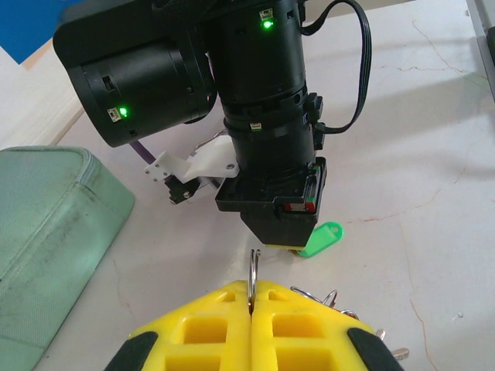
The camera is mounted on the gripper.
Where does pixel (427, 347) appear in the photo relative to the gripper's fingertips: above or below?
below
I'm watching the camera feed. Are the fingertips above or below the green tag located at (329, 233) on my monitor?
below
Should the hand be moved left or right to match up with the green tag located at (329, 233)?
right
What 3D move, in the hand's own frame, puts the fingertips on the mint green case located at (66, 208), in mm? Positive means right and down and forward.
[-195, 88, 206]
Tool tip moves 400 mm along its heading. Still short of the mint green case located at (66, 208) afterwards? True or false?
false
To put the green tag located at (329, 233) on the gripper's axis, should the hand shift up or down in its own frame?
down
